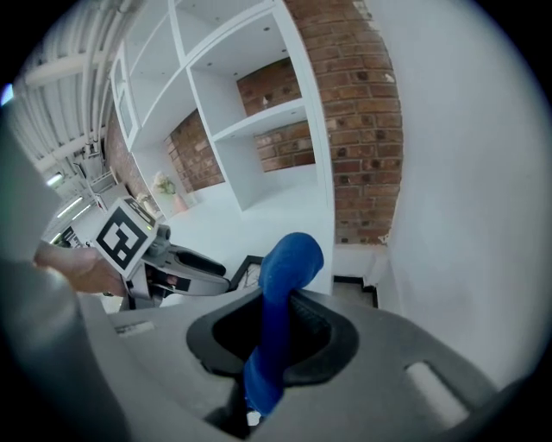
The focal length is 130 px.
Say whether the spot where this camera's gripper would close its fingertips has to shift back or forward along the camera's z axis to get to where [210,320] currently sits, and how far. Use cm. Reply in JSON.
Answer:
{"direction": "back", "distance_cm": 5.7}

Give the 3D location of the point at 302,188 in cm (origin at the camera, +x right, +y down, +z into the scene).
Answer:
(9.2, -11.3, 45.2)

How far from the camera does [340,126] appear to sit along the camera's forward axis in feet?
1.353

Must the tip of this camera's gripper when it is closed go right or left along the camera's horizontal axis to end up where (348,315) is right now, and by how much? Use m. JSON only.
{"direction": "right", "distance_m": 0.044}

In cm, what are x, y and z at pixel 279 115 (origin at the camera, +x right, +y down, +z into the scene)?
(0.8, -22.9, 23.9)

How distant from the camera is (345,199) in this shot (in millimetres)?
577

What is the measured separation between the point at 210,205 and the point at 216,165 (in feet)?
0.871

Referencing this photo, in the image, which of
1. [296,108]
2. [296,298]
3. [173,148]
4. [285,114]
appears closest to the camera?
[296,298]

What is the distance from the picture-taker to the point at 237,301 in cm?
7.3

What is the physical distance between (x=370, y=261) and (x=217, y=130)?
933 millimetres

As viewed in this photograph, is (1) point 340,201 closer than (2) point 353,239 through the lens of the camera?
Yes

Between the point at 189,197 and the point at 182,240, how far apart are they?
0.591 metres

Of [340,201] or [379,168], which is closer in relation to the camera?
[379,168]

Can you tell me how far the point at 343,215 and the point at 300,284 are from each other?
2.042ft

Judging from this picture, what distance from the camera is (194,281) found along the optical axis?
14.1 cm

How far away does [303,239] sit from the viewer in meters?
0.116

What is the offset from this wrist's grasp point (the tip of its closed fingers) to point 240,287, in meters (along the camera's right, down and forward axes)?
(-0.049, 0.053, 0.080)

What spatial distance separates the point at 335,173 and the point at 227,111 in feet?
1.581

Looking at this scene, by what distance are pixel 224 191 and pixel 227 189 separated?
0.093 feet

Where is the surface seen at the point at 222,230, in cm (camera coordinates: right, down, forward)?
(-16.7, 3.3, 38.3)

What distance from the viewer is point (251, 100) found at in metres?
0.454

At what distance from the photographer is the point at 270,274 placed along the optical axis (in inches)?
3.80

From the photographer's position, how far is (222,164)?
342 millimetres

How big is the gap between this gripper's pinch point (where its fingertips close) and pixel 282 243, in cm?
3.6

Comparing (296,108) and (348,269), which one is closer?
(296,108)

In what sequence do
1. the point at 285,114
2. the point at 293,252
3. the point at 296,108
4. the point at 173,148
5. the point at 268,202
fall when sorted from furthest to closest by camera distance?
the point at 173,148, the point at 268,202, the point at 285,114, the point at 296,108, the point at 293,252

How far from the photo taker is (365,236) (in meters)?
0.641
